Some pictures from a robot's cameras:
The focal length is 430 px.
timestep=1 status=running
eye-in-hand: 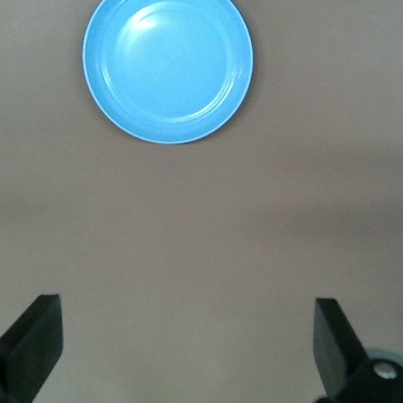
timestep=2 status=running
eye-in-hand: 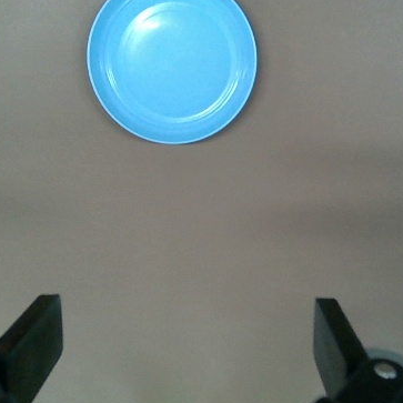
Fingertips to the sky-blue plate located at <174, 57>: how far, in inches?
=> 15.8
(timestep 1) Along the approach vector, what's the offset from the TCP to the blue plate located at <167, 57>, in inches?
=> 14.8
